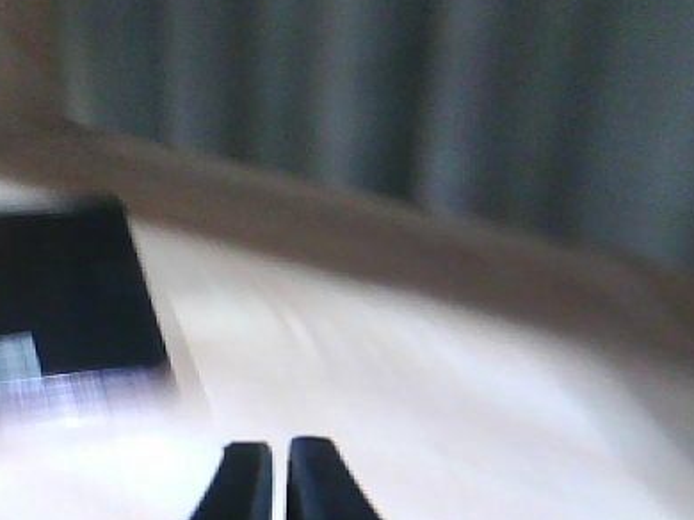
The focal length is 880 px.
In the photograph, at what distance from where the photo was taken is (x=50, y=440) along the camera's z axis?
25.6 centimetres

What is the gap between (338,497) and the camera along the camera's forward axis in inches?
3.84

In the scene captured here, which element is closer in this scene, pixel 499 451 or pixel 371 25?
pixel 499 451

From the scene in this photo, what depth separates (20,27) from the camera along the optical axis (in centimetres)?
52.5

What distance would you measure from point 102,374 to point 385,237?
0.545 feet

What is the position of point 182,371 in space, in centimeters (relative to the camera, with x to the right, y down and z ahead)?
(-5.5, 3.8, 29.4)

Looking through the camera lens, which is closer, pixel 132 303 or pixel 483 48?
pixel 132 303

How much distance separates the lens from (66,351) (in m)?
0.293

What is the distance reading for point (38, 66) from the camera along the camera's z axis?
54.4cm

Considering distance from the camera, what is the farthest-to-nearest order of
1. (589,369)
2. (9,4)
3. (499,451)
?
1. (9,4)
2. (589,369)
3. (499,451)

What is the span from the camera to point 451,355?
312 millimetres

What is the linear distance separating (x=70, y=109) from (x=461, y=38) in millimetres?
260

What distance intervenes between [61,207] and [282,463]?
22.5 cm

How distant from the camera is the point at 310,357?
306 millimetres

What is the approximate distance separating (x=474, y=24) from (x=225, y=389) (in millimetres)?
249

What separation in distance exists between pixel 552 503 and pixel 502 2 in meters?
0.273

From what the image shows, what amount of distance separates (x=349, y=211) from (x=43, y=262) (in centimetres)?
15.8

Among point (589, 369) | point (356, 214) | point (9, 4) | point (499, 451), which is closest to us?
point (499, 451)

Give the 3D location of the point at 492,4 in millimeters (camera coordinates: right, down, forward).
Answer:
(71, -124, 441)

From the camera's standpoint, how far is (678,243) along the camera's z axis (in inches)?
17.23

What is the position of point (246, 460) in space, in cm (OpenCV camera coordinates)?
(-1.2, 2.4, 10.6)

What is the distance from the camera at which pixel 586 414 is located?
0.284m

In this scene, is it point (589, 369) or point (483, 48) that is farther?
point (483, 48)
